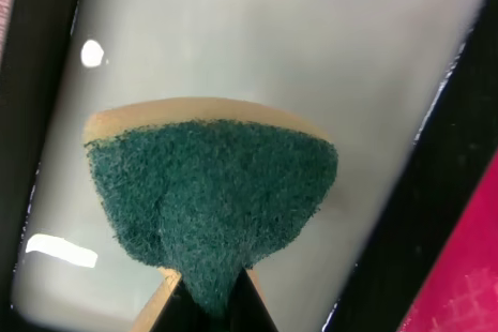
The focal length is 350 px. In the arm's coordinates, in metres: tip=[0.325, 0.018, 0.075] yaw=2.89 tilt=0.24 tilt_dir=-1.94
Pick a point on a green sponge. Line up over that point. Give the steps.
Green sponge: pixel (211, 202)
Going straight down, the gripper lands at: (213, 288)
Error right in the image ≈ 0.000 m
Error up in the image ≈ 0.026 m
Image right, in the arm's axes = (cos(yaw), sin(yaw)) = (cos(2.89), sin(2.89)) = (-0.969, 0.249)
Image up, in the arm's axes = (-sin(yaw), cos(yaw)) = (-0.249, -0.969)
Move = error right × image right + error up × image up = 0.000 × (-0.969, 0.249) + 0.026 × (-0.249, -0.969) = (-0.006, -0.025) m
Goal = tip + move = (0.325, 0.018) + (-0.006, -0.025) = (0.319, -0.007) m
Length of the move = √((-0.006)² + (-0.025)²) = 0.026 m
Lined up before the move (within 0.02 m)? 0.026 ≥ 0.02, so no
